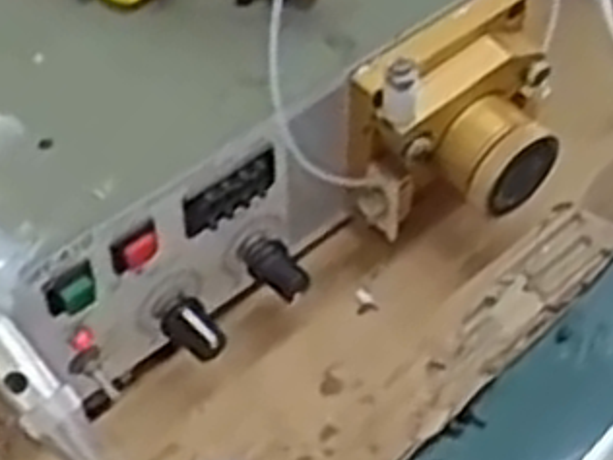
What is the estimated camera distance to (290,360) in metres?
0.44

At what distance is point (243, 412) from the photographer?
16.94 inches

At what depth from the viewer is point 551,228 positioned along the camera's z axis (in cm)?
46.8

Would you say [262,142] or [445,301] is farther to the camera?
[445,301]

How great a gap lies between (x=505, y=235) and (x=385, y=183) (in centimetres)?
5.3

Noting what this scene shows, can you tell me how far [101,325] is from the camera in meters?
0.42

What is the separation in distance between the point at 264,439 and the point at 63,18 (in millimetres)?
135

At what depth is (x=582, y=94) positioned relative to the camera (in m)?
0.49

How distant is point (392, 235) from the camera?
0.45 meters

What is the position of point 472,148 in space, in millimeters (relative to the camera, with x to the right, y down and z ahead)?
(50, -25, 432)

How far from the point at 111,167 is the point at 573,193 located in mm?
162

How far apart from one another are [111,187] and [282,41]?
0.06m

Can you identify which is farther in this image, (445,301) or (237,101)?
(445,301)

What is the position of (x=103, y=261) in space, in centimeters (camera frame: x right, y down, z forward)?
(-5.4, 0.9, 39.1)

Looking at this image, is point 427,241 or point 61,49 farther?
point 427,241

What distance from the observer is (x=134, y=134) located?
39.7 cm

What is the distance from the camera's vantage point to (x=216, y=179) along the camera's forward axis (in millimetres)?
398

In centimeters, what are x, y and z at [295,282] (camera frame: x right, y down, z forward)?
(-0.3, 1.6, 42.7)

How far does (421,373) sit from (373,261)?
4.3 cm

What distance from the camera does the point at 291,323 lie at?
44.8 centimetres

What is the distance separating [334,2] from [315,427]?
4.99 inches
